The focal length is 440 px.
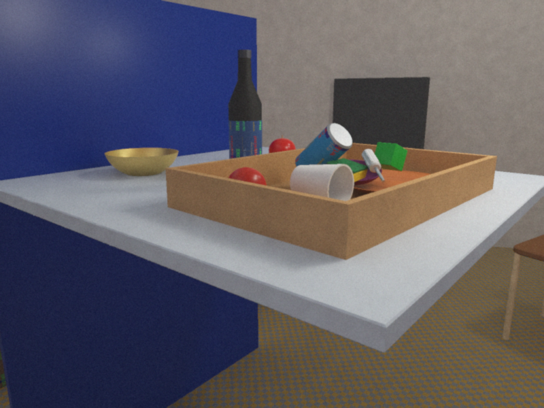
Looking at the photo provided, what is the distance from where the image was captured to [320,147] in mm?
913

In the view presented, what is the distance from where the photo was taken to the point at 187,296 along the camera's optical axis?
1.63 m

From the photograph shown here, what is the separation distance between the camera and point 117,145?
1315 millimetres

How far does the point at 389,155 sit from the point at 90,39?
2.806ft

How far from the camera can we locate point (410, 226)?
0.71 meters

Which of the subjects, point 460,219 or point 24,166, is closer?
point 460,219

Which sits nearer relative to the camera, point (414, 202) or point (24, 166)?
point (414, 202)

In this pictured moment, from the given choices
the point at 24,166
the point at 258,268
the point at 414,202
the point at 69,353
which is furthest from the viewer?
the point at 69,353

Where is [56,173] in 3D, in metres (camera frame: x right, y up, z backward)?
(-0.576, 0.083, -1.187)

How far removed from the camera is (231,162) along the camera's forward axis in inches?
36.39

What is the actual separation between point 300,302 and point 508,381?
5.650ft

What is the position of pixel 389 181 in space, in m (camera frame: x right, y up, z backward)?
(0.280, 0.054, -1.057)

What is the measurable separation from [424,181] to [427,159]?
39.4 centimetres

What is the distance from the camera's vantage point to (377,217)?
0.62 meters

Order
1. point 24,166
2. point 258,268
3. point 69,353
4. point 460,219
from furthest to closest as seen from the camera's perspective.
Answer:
point 69,353 → point 24,166 → point 460,219 → point 258,268

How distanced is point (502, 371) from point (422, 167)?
124.8 centimetres

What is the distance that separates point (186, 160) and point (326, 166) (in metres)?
0.72

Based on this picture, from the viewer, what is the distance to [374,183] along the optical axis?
1.02 m

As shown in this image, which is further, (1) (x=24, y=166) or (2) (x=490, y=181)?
(1) (x=24, y=166)

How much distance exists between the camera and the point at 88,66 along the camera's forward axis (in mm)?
1209

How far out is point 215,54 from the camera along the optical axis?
61.10 inches

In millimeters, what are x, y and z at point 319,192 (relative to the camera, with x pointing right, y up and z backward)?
(84, 20, -790)

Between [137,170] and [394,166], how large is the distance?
621mm
